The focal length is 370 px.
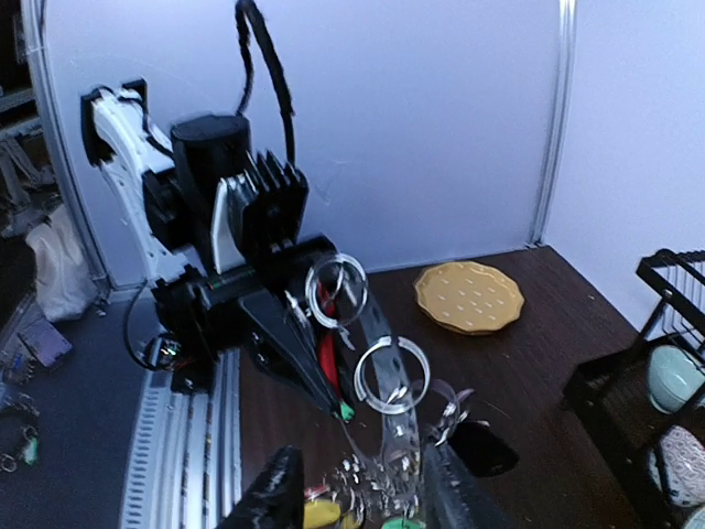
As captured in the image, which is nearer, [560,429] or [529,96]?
[560,429]

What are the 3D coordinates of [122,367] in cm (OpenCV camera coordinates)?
(-39.3, 17.8, 52.5)

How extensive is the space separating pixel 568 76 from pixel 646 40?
0.217 metres

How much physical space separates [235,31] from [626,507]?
89.2 cm

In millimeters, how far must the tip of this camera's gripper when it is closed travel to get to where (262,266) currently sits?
150

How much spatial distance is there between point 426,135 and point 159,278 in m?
0.538

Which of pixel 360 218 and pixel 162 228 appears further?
pixel 360 218

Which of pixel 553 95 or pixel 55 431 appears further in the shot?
pixel 553 95

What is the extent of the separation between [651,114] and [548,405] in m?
0.522

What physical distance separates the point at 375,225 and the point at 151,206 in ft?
1.712

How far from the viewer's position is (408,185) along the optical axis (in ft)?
2.427

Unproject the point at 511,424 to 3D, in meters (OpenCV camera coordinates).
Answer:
(0.207, 0.219, 0.440)

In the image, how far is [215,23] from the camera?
501 mm

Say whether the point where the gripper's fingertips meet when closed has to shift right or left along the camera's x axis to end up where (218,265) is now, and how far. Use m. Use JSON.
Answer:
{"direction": "left", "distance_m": 0.087}

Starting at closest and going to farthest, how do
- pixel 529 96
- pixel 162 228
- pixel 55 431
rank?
pixel 162 228 < pixel 55 431 < pixel 529 96

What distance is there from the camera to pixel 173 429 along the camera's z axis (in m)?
0.438

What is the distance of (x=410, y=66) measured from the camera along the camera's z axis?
615mm

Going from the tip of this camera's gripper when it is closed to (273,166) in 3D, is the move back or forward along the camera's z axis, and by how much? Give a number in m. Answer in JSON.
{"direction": "forward", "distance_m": 0.074}

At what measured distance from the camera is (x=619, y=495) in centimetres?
32.4

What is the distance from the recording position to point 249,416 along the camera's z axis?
18.41 inches

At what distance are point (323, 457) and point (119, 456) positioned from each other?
28.4 cm

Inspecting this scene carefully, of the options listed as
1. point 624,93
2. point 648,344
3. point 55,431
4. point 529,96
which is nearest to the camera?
point 55,431

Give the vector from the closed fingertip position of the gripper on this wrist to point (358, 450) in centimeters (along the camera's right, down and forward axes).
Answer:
(0.0, 16.6, 30.8)

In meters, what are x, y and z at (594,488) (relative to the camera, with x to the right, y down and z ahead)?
(0.295, 0.283, 0.340)

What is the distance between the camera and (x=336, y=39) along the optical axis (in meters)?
0.565

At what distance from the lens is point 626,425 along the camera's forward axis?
0.401 meters

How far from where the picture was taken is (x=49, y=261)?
56.2 centimetres
